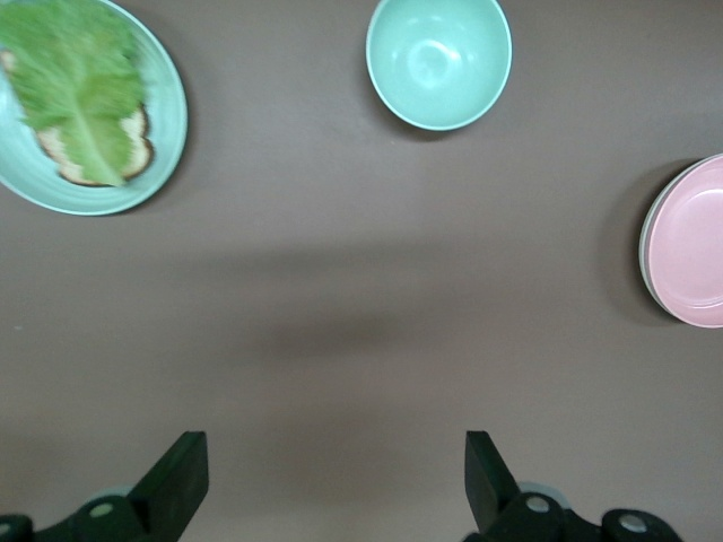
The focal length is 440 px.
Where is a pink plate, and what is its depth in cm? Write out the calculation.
Pixel: (691, 243)
Edges: (680, 173), (680, 320)
Apparent span = 320 - 173 = 147 px
Actual span ≈ 16.9 cm
Distance = focal length * actual span / apparent span = 440 * 16.9 / 147 = 50.6 cm
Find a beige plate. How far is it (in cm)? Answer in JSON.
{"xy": [645, 243], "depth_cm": 48.5}
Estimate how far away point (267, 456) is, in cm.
51.7
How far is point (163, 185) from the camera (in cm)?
44.6
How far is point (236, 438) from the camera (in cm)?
50.9
